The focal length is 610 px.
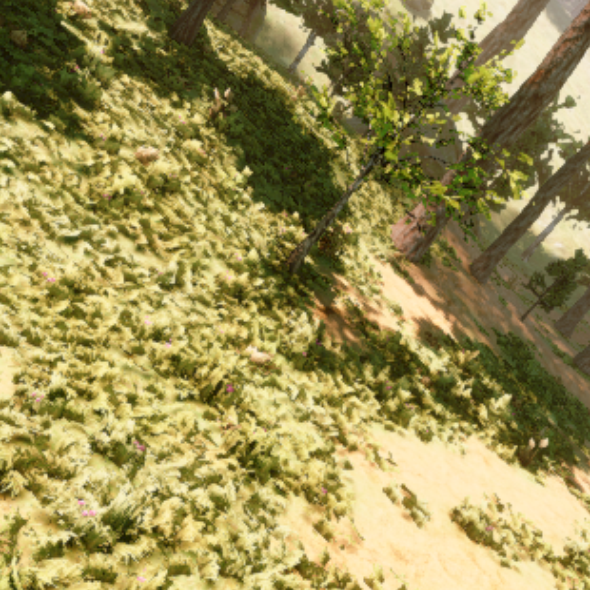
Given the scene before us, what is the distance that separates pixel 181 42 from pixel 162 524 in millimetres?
12806

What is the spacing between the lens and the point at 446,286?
1818 centimetres

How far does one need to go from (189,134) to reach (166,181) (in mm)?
2021

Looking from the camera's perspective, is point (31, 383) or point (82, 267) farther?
point (82, 267)

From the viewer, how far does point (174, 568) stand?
5.08 m

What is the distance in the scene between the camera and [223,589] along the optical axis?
5.22 metres

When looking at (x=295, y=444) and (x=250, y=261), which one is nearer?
(x=295, y=444)

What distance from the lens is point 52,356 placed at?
668 centimetres

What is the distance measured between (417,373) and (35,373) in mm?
7817

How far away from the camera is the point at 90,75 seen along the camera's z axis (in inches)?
458

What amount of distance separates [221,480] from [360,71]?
18480mm

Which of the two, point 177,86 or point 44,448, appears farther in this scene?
point 177,86

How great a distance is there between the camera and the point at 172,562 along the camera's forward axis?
5.09 metres

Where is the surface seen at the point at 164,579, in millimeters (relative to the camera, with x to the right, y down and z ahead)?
(-912, 2093, 4602)

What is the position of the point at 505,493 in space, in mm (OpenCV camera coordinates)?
(3783, 3576, 10265)

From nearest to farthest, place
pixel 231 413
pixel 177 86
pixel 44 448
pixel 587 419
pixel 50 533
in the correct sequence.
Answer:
pixel 50 533
pixel 44 448
pixel 231 413
pixel 177 86
pixel 587 419

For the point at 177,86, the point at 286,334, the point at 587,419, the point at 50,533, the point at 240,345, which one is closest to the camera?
the point at 50,533

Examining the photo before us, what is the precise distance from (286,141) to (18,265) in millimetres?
9667

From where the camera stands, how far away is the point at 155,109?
500 inches

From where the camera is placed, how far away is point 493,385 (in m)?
15.0

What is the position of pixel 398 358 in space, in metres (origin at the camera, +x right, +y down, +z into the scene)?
(2.19, 1.33, 12.27)

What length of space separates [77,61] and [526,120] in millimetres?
10993

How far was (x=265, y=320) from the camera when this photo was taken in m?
10.3
